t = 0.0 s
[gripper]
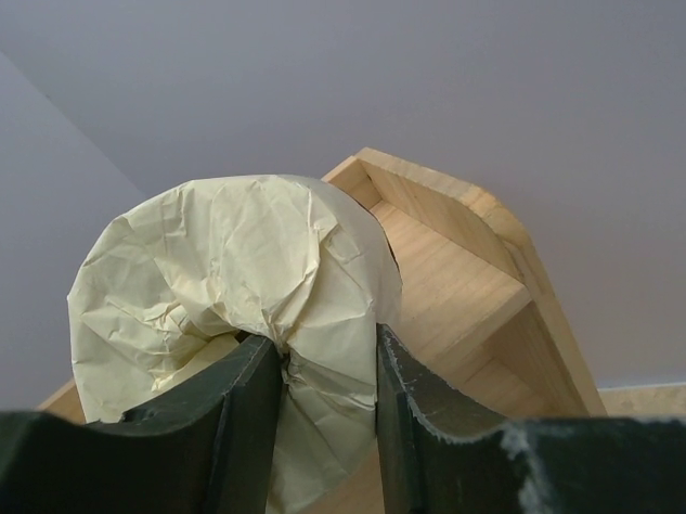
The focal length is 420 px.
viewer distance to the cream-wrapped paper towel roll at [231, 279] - 12 cm
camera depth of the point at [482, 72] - 36 cm
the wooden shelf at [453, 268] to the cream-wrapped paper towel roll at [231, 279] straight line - 19 cm
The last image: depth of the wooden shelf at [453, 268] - 28 cm
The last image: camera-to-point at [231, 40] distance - 41 cm
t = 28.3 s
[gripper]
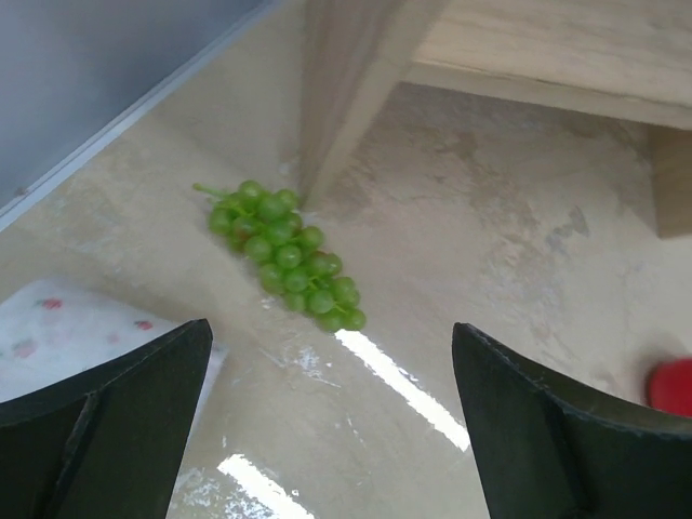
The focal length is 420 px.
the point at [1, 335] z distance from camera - 21 cm
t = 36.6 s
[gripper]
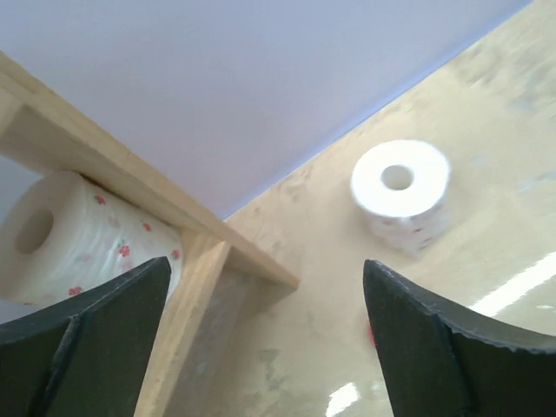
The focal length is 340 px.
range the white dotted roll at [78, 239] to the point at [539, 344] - 26 cm
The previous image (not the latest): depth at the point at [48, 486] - 7 cm
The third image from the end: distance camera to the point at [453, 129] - 40 cm
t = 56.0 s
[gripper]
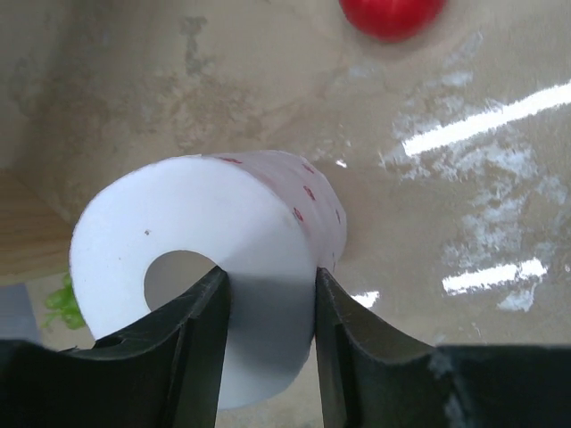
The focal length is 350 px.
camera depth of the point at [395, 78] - 27 cm
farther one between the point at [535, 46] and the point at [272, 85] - The point at [272, 85]
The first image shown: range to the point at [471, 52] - 35 cm
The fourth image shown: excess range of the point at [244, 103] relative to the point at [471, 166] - 6 cm
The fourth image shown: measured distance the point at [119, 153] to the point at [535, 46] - 39 cm
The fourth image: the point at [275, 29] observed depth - 30 cm
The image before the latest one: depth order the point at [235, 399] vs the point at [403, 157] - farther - The point at [235, 399]
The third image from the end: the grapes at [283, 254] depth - 30 cm
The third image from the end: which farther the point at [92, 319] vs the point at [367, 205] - The point at [367, 205]
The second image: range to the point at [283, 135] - 36 cm
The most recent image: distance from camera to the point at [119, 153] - 38 cm
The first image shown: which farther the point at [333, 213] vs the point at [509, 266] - The point at [509, 266]
